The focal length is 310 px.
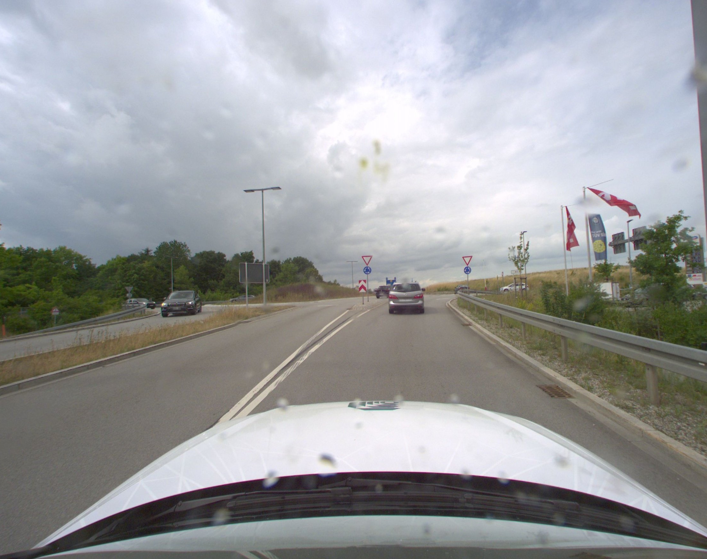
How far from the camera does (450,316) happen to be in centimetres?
1366

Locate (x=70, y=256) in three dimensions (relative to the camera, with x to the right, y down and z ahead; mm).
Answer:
(-60427, -4836, 69825)

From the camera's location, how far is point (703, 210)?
4.09 meters

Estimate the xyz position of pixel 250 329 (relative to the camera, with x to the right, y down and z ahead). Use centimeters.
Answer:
(-362, 176, 1119)

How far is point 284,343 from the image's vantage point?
8.43m

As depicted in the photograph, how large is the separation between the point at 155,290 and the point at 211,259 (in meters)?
16.1

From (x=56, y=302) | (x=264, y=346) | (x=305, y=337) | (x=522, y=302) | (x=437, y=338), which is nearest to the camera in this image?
(x=264, y=346)

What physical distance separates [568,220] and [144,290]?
2814 inches

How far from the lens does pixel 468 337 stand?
8459mm

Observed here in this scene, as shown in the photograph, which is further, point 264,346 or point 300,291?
point 300,291

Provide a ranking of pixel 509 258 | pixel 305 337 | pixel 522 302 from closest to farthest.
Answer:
pixel 305 337 < pixel 522 302 < pixel 509 258

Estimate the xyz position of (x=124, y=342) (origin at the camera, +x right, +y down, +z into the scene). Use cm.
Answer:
(-554, 151, 780)

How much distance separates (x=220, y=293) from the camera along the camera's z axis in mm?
67057

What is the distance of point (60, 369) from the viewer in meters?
5.82

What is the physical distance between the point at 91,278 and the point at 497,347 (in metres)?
84.1

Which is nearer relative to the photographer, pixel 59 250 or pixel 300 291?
pixel 300 291

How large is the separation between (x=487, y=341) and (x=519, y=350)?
1.43 metres

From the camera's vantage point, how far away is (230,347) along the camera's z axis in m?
7.99

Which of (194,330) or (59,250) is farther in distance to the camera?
(59,250)

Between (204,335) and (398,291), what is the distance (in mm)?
8195

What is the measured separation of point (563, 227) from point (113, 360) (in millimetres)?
26909

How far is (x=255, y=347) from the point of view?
26.0ft

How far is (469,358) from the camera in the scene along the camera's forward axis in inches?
242
